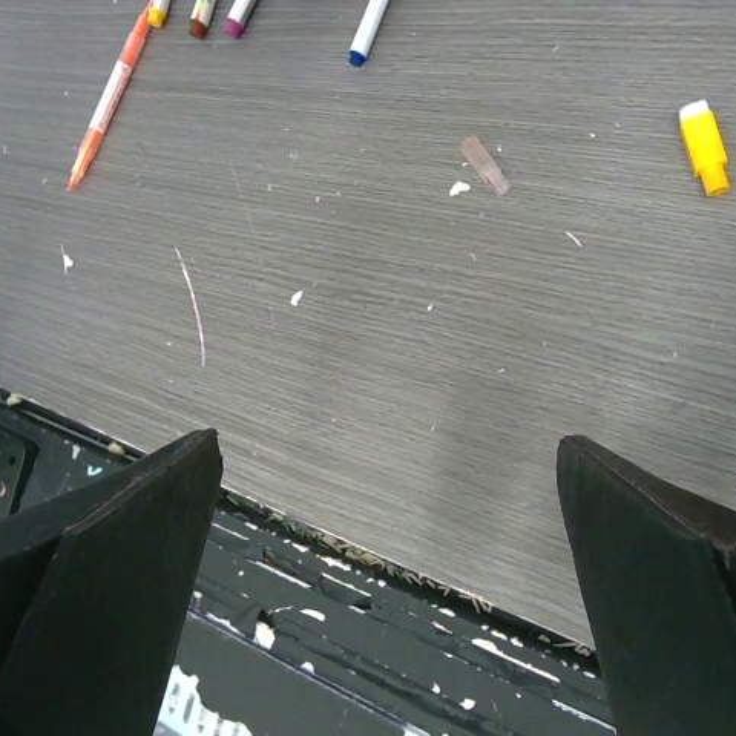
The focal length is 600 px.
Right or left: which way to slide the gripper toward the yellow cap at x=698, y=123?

Right.

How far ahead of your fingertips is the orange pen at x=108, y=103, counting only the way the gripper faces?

319 millimeters.

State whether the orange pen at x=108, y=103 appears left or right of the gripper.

Left.

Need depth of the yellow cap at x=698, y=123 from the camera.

257 millimeters.

